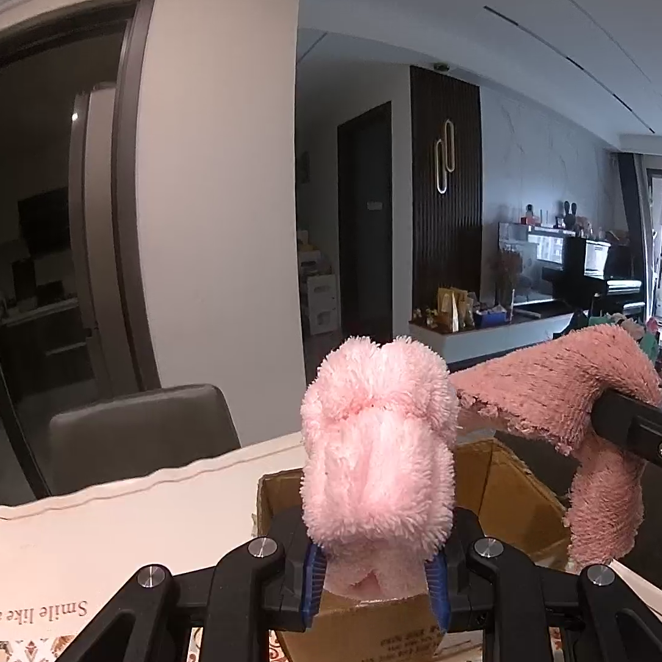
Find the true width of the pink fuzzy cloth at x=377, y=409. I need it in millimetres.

35 millimetres or so.

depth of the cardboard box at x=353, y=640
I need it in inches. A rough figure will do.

That's 8 inches.

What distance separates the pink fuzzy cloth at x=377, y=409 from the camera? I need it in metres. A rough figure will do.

The pink fuzzy cloth at x=377, y=409 sits about 0.08 metres away.

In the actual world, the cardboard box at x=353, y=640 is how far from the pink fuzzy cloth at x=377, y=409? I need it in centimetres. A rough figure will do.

It's about 21 centimetres.

